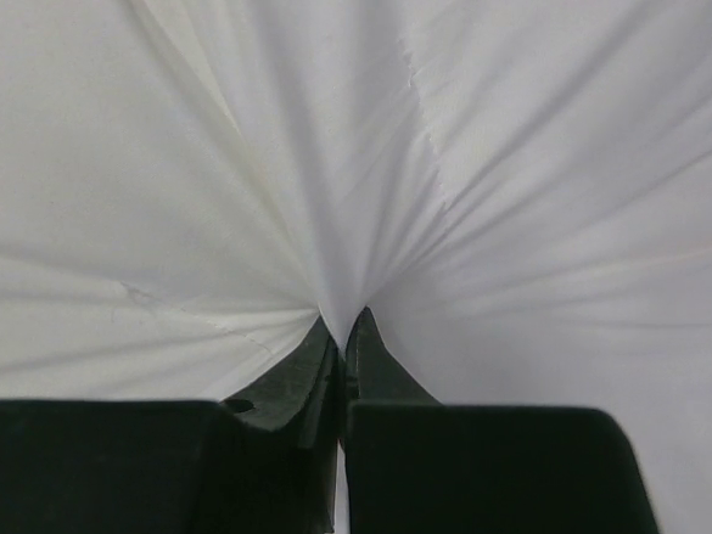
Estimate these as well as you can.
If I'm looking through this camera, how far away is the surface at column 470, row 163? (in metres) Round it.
Around 0.13 metres.
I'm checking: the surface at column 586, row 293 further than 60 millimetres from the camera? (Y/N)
Y.
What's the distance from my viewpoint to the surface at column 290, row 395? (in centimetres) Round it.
Around 8 centimetres.
